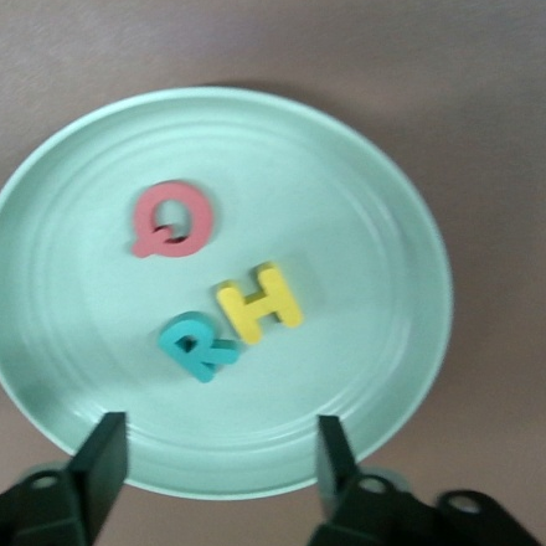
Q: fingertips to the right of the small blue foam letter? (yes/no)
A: yes
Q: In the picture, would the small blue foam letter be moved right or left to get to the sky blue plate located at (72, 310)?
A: left
